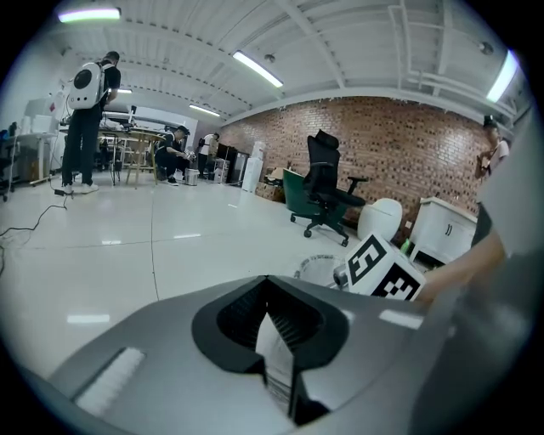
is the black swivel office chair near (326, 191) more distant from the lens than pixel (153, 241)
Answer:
Yes
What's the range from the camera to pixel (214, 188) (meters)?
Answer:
About 2.511 meters
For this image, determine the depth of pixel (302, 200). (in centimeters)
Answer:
About 192.0 centimeters
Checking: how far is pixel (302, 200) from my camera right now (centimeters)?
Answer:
About 191.6 centimeters
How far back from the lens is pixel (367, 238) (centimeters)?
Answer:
About 14.1 centimeters
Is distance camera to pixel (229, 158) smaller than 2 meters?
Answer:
No
